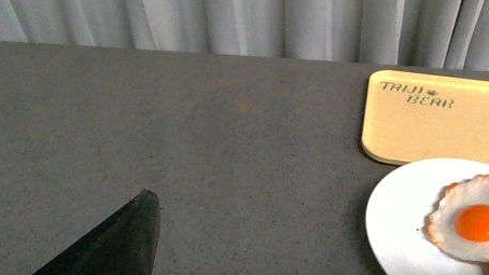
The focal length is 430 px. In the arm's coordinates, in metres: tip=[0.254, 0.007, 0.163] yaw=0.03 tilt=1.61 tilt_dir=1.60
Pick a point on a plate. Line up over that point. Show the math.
Plate: pixel (417, 229)
Where the gripper would land: below the image
Offset right in the image ≈ 0.121 m
Offset up in the image ≈ 0.232 m
Image right, in the arm's axes = (cos(yaw), sin(yaw)) = (cos(0.03), sin(0.03)) = (1.000, 0.030)
Image up, in the arm's axes = (-sin(yaw), cos(yaw)) = (-0.030, 1.000)
Move = offset right × image right + offset up × image up = 0.121 × (1.000, 0.030) + 0.232 × (-0.030, 1.000) = (0.114, 0.236) m
New position = tip + move = (0.254, 0.007) + (0.114, 0.236) = (0.368, 0.243) m
Length of the move = √(0.114² + 0.236²) = 0.262 m
Already lined up (within 0.02 m)? 0.262 ≥ 0.02, so no
